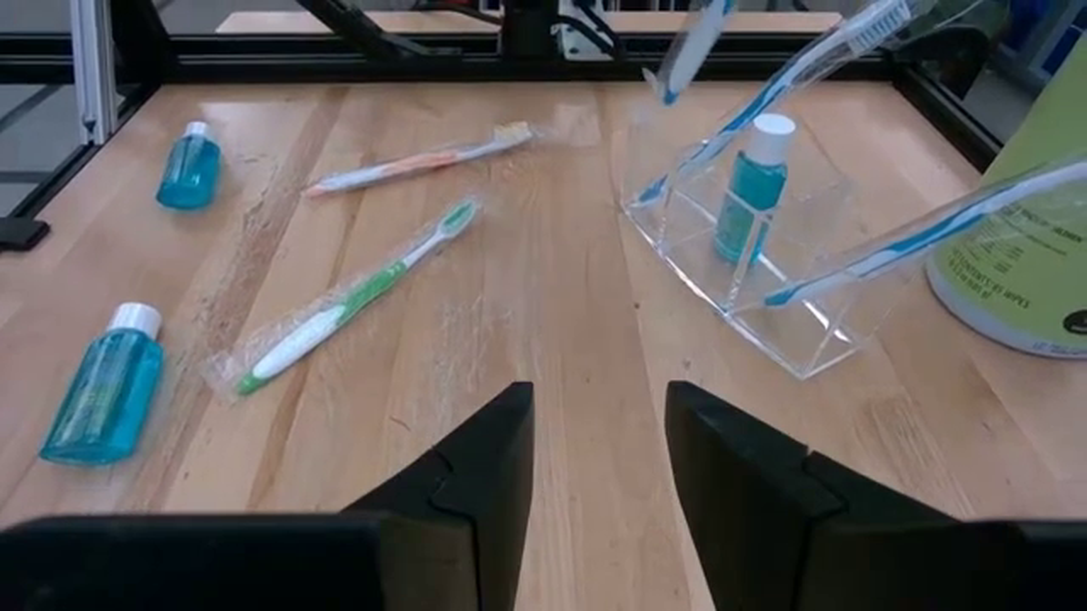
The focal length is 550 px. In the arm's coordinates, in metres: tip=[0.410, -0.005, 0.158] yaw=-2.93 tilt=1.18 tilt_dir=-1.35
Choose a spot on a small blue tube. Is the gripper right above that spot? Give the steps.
Small blue tube: at (751, 177)
Where the gripper would land: below the image
Offset right in the image ≈ 0.103 m
Offset up in the image ≈ 0.207 m
Image right, in the arm's axes = (cos(yaw), sin(yaw)) = (cos(-2.93), sin(-2.93)) = (-0.978, -0.210)
Image up, in the arm's axes = (-sin(yaw), cos(yaw)) = (0.210, -0.978)
Move = offset right × image right + offset up × image up = 0.103 × (-0.978, -0.210) + 0.207 × (0.210, -0.978) = (-0.057, -0.224) m
Target = tip + move = (0.410, -0.005) + (-0.057, -0.224) = (0.353, -0.229) m
Distance to move = √((-0.057)² + (-0.224)²) = 0.231 m
Lined up (within 0.02 m)? 0.231 ≥ 0.02, so no
